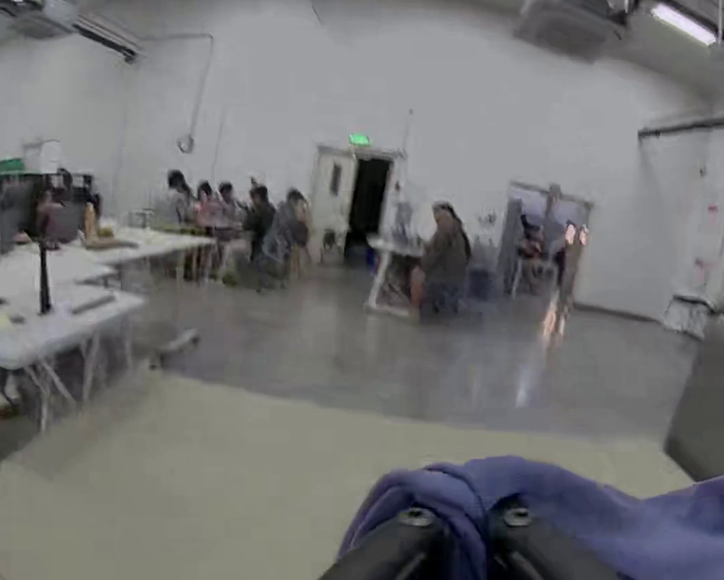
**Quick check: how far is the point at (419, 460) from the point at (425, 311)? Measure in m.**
approx. 3.676 meters

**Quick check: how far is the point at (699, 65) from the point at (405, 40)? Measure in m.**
approx. 5.462 meters

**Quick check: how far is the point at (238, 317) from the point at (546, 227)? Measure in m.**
approx. 5.476 meters

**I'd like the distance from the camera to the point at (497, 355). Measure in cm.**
approx. 352.8 centimeters

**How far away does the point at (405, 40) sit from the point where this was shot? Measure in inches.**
approx. 239.8 inches

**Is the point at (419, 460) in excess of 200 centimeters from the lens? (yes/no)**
no

